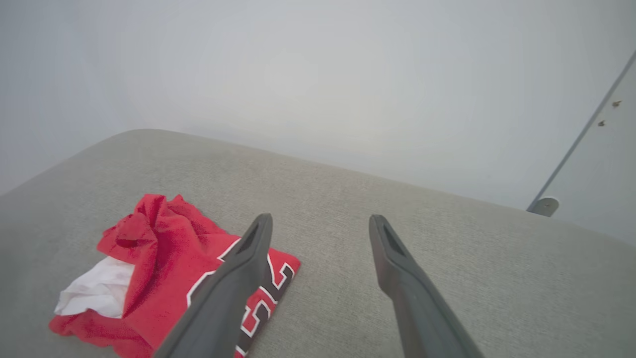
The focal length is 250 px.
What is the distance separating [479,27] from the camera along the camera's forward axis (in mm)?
378

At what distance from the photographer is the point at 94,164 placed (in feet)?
1.653

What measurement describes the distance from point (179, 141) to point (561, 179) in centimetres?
80.2

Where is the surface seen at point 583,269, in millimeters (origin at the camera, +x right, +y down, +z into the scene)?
(322, 109, 282)

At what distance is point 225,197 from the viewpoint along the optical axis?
384 mm

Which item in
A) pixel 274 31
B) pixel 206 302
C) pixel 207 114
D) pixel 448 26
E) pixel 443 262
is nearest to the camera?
pixel 206 302

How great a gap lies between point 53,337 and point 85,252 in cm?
10.8

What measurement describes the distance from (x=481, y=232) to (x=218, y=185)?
39.7 cm

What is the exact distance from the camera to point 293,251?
0.298 m

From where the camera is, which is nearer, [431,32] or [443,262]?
[443,262]

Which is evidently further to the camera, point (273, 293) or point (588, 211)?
point (588, 211)

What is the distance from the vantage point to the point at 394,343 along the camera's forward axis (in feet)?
0.734

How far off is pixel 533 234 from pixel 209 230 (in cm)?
43.1

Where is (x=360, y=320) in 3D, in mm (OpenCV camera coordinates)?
(43, 138, 239)

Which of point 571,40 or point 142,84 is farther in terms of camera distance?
point 142,84

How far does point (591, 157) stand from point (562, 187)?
0.074 meters

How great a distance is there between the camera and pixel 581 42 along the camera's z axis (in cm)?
33.9

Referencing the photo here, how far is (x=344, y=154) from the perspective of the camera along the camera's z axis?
2.047ft

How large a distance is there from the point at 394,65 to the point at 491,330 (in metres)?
0.427

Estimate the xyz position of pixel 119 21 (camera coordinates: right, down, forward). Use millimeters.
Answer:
(-534, -427, 644)

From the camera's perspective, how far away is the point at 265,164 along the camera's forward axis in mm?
461

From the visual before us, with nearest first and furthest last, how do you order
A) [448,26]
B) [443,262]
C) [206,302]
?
[206,302]
[443,262]
[448,26]

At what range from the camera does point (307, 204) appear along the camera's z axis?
14.34 inches
